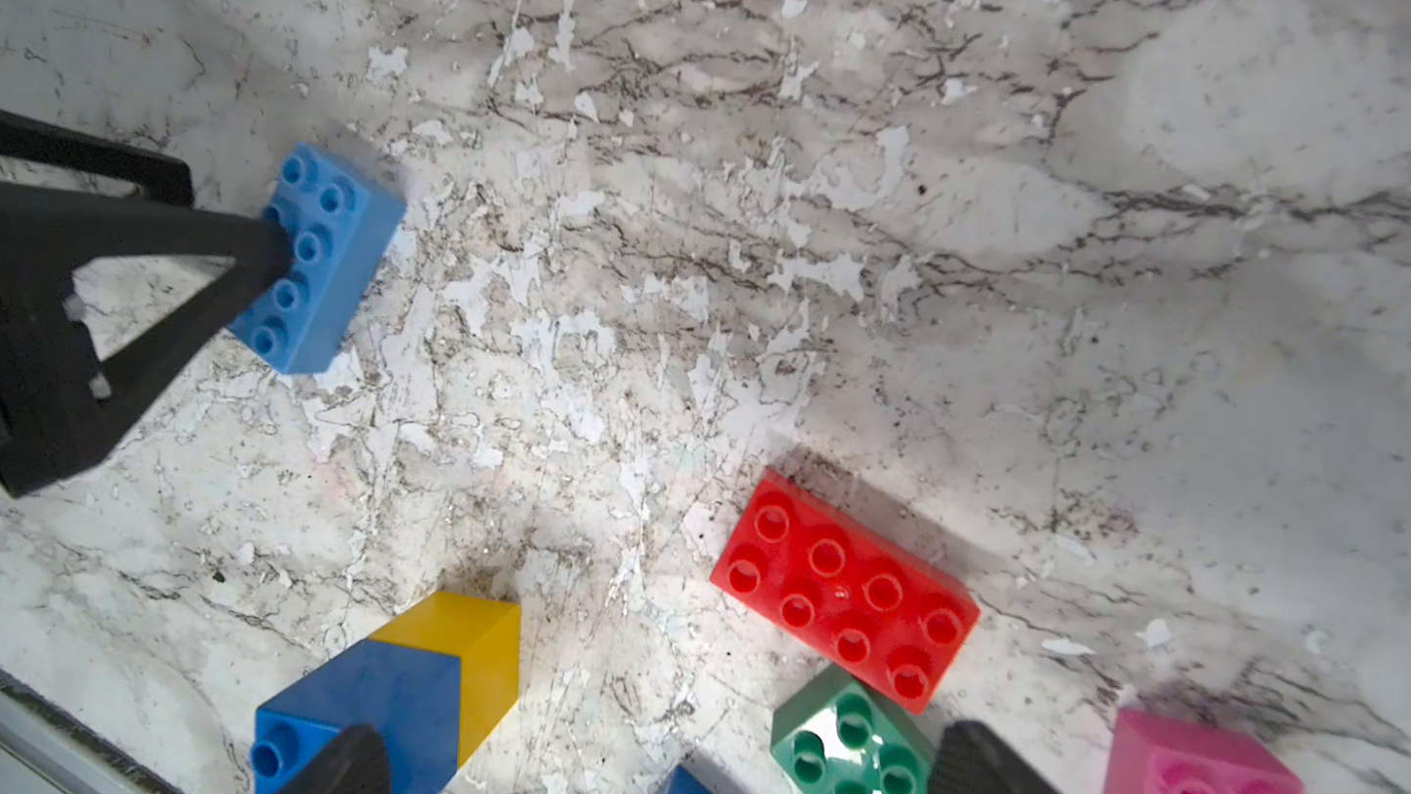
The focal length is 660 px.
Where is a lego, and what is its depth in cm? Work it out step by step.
Pixel: (883, 614)
Endpoints: (810, 645), (877, 536)
Size in pixels = √((877 - 810)² + (645 - 536)²) = 128 px
True size ≈ 3.3 cm
Distance from the camera = focal length · true size / size in pixels = 660 · 3.3 / 128 = 17.0 cm
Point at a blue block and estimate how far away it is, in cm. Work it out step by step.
Pixel: (338, 217)
Endpoints: (262, 357), (353, 168)
Size in pixels = √((353 - 262)² + (357 - 168)²) = 210 px
True size ≈ 6.1 cm
Distance from the camera = focal length · true size / size in pixels = 660 · 6.1 / 210 = 19.2 cm
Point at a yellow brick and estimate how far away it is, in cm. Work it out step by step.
Pixel: (468, 627)
Endpoints: (429, 598), (507, 711)
Size in pixels = √((507 - 429)² + (711 - 598)²) = 137 px
True size ≈ 4.2 cm
Distance from the camera = focal length · true size / size in pixels = 660 · 4.2 / 137 = 20.2 cm
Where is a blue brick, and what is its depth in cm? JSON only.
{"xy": [390, 687], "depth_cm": 16.4}
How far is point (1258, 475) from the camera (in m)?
0.17
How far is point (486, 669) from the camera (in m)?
0.20
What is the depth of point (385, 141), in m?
0.22
